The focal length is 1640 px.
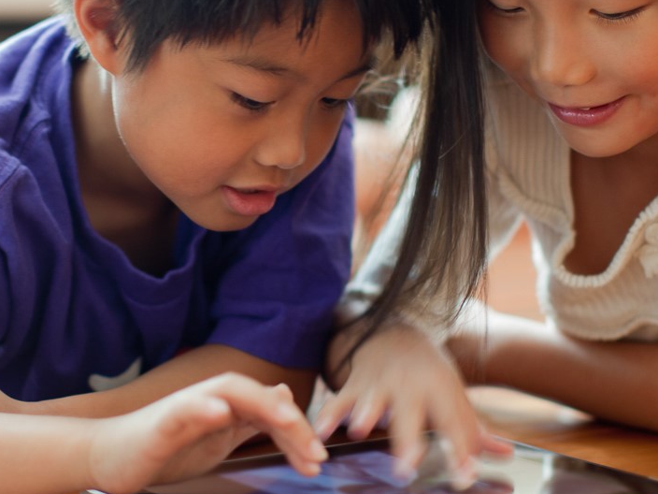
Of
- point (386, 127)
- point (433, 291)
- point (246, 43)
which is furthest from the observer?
point (386, 127)

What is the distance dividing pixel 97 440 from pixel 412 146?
33 centimetres

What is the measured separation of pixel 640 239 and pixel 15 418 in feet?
1.30

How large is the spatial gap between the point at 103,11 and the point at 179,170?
0.30 feet

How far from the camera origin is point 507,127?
1.00 metres

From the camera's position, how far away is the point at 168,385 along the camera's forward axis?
34.9 inches

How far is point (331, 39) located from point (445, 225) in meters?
0.17

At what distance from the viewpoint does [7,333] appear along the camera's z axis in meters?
0.91

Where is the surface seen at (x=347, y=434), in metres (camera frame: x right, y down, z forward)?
(0.01, 0.11, 0.93)

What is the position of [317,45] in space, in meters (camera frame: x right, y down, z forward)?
(-0.01, -0.10, 0.80)

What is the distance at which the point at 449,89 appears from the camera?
0.91 m

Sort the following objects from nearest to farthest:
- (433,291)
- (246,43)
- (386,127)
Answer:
(246,43) < (433,291) < (386,127)

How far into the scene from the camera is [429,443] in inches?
34.7

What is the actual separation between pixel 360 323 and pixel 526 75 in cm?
17

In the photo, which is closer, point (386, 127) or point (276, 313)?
point (276, 313)

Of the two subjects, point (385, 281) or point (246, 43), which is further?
point (385, 281)

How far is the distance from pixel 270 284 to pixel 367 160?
1.49 feet

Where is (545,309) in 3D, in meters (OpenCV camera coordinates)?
(0.14, 0.04, 1.06)

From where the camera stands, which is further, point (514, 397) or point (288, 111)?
point (514, 397)

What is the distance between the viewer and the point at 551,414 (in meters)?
1.04

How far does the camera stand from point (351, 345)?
36.6 inches

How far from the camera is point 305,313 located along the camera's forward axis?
931 mm

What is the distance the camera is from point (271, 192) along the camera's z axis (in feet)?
2.80
